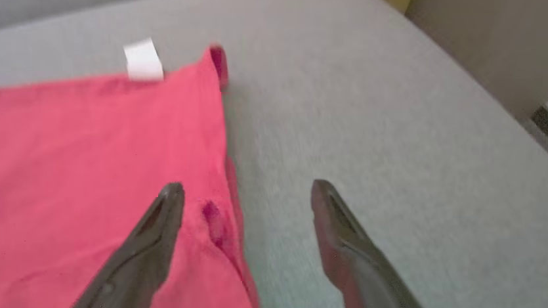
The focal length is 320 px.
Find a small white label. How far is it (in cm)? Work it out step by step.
Position in the image: (144, 66)
Opposite edges: (126, 64), (158, 58)
Size in the image = sqrt((158 - 126)^2 + (64 - 58)^2) = 33 px
Physical size ≈ 2.7 cm
Depth = focal length * physical size / size in the image = 320 * 2.7 / 33 = 26.2 cm
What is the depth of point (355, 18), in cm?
32.1
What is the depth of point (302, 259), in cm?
17.6
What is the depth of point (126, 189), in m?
0.193
